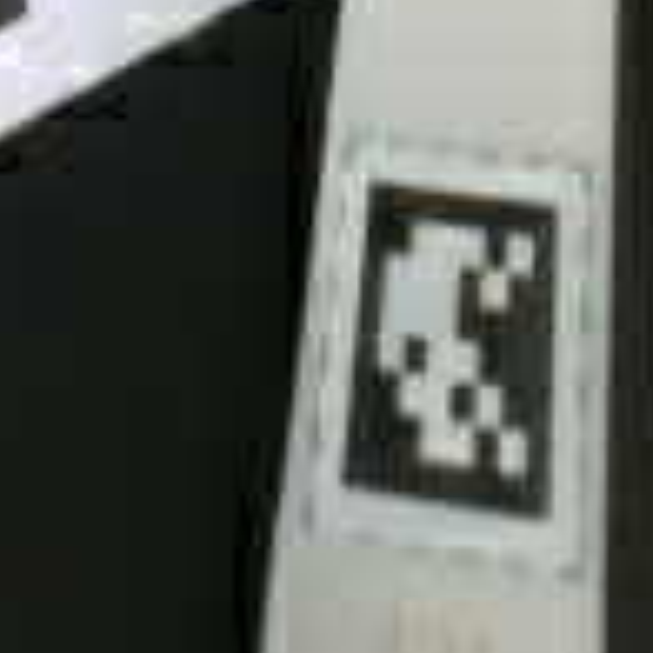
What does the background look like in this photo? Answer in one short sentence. The background is very dark, almost black, with no clear detail.
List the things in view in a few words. Pale strip, black-and-white square-patterned marker, white shape in corner
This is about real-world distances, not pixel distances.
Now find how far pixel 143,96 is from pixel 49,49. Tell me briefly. Straight line: 1.6 centimeters.
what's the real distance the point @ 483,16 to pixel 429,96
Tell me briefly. They're about 0.8 centimeters apart.
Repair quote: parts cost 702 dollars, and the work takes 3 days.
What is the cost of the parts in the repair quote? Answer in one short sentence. The parts cost 702 dollars.
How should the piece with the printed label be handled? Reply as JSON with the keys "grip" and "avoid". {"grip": "hold the piece by its plain side edges", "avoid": "scratching, peeling or covering the printed label"}
